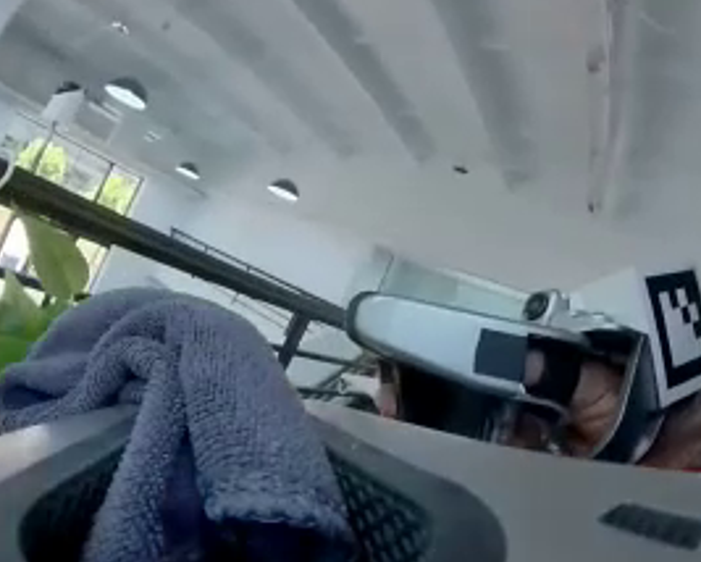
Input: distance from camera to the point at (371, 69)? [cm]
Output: 428.9 centimeters
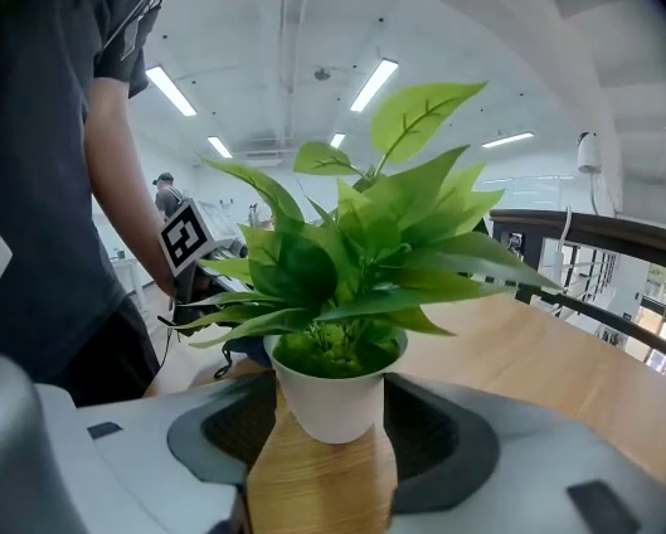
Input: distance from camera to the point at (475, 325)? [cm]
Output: 33.4 centimeters
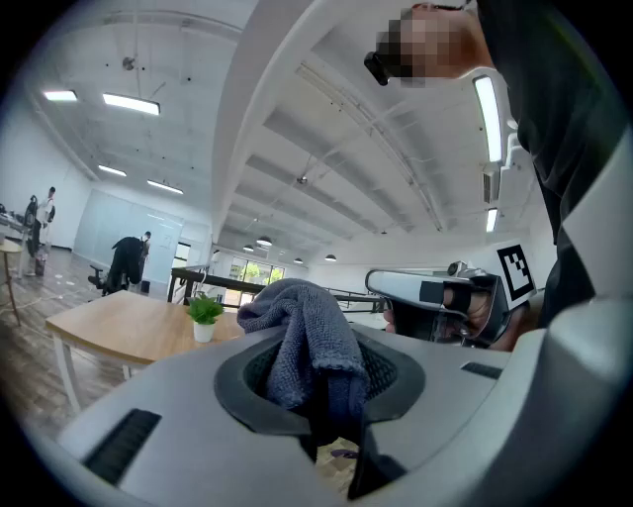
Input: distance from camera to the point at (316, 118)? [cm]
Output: 196.3 centimeters
